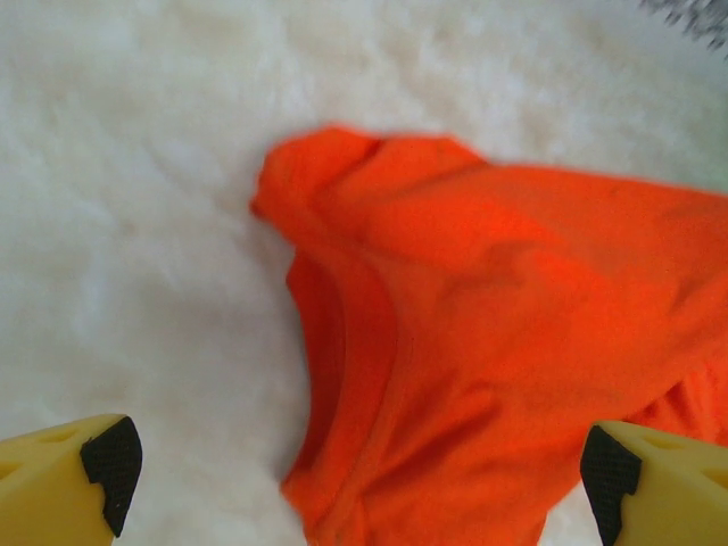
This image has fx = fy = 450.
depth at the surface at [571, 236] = 27.5 cm
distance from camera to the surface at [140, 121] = 25.3 cm
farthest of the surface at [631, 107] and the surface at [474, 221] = the surface at [631, 107]
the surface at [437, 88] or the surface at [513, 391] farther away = the surface at [437, 88]
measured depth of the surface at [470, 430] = 20.6 cm
